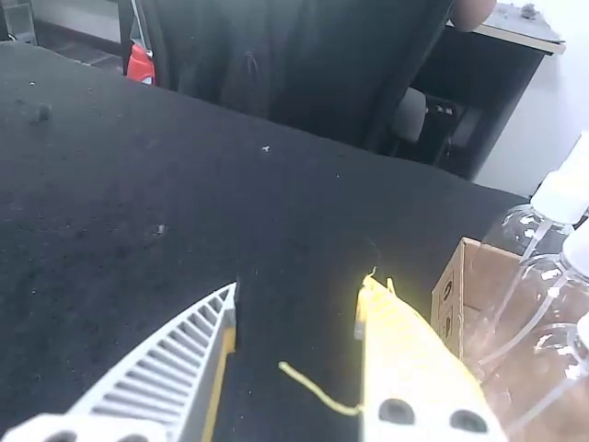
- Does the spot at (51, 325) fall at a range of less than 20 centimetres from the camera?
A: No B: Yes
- A
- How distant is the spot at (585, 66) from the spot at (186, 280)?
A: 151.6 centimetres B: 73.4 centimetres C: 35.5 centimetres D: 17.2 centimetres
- A
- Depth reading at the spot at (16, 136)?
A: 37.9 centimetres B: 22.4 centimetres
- A
